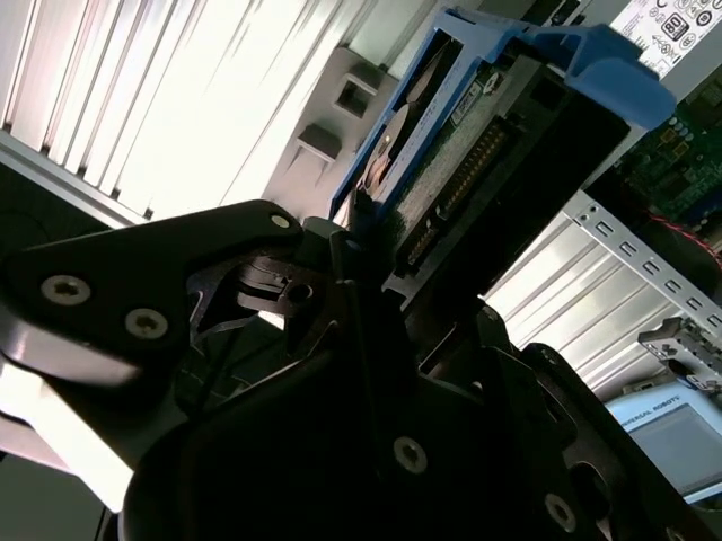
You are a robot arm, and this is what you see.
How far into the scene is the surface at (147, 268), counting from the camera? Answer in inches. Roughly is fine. Approximately 3 inches
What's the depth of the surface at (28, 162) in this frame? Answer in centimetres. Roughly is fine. Approximately 47 centimetres
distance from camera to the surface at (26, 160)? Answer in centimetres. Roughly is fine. Approximately 47 centimetres
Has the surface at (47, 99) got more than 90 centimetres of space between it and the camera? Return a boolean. False
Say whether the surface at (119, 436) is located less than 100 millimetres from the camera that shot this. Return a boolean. True
